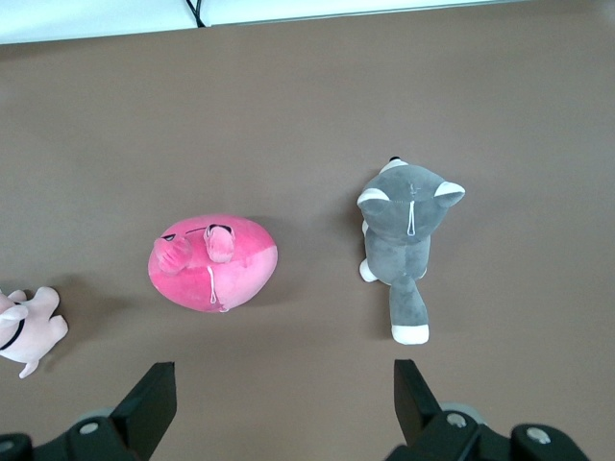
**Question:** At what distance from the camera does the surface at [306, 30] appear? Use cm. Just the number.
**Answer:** 64.1

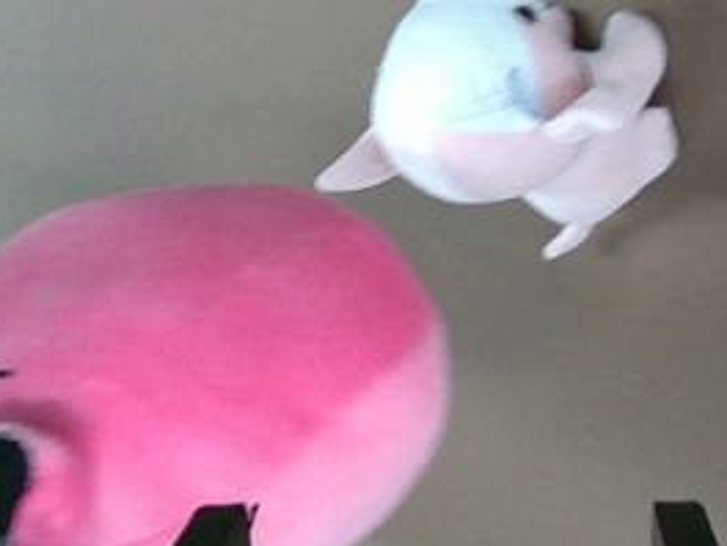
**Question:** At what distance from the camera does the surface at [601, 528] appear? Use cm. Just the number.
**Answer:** 71.9

